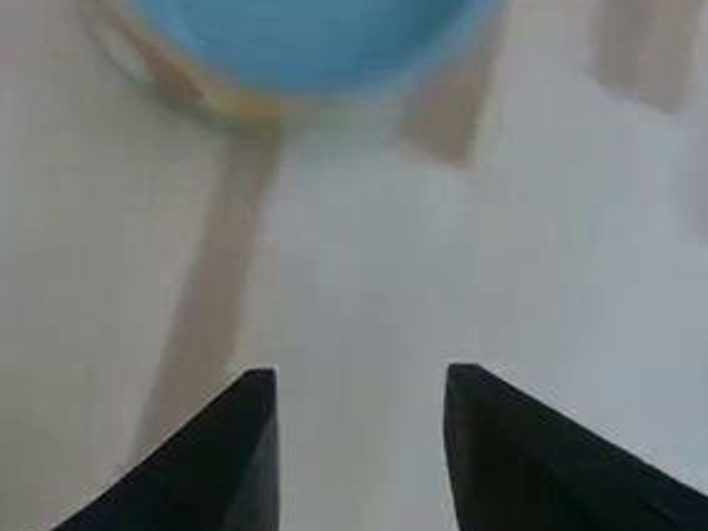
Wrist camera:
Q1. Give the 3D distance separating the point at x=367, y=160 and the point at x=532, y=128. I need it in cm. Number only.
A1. 3.5

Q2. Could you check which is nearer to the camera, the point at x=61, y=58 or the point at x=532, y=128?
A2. point at x=61, y=58

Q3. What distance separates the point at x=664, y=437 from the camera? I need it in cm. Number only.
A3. 16.8

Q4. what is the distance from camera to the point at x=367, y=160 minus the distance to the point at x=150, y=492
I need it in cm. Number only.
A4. 7.8

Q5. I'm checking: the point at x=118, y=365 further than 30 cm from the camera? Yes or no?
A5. no

